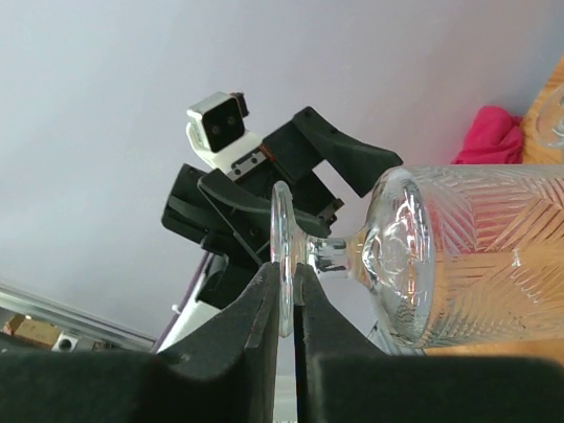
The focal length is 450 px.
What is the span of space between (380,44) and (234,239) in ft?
1.609

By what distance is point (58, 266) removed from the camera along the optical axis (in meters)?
0.886

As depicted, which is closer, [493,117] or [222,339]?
[222,339]

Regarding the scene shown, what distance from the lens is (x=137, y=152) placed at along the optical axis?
0.821 metres

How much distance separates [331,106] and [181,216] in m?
0.437

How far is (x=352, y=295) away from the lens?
94.3cm

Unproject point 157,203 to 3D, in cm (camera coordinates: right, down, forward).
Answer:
(-23.0, -1.4, 85.3)

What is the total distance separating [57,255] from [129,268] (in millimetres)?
134

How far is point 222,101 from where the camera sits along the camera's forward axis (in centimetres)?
39.7

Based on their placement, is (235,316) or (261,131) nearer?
(235,316)

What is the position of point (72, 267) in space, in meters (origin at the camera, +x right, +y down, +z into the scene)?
(-0.402, 0.108, 0.888)

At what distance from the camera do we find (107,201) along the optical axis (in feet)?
2.780

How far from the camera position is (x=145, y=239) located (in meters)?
0.875

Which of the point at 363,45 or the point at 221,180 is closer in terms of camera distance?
the point at 221,180

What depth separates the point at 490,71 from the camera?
2.623 ft

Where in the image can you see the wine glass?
(496,257)

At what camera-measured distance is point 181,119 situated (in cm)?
80.4

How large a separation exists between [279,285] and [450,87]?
793mm
